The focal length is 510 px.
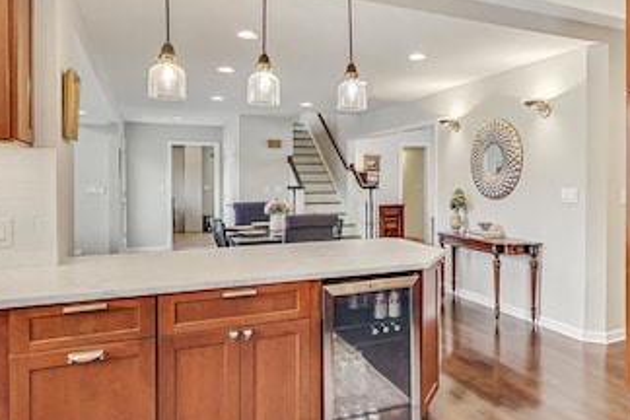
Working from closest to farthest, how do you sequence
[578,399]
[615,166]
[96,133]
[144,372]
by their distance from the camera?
[144,372], [578,399], [615,166], [96,133]

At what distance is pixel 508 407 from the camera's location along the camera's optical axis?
2.93 meters

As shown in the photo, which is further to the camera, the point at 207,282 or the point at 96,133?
the point at 96,133

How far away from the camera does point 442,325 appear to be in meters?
4.68

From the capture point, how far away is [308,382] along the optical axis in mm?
2365

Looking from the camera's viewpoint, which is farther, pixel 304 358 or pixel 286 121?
pixel 286 121

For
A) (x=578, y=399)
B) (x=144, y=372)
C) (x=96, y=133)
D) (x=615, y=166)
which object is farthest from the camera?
(x=96, y=133)

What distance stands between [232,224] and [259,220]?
41cm

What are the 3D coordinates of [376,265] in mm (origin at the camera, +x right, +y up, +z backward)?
(320, -268, -2448)

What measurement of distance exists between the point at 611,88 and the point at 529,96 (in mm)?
830

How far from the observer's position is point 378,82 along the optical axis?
5829 mm

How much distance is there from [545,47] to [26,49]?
3707 mm

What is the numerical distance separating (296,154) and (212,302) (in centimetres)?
801

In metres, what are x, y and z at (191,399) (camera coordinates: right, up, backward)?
(-0.48, -0.79, -2.22)

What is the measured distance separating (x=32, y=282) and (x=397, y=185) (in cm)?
832

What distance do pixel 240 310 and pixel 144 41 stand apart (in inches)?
121

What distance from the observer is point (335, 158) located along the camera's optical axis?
1034cm

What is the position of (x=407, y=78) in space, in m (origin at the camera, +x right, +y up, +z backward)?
(1.08, 1.47, -5.57)

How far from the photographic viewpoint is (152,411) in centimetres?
217

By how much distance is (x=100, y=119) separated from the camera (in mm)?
7765

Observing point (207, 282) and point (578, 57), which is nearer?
point (207, 282)

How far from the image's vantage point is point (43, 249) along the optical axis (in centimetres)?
263

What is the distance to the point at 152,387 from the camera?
217 centimetres
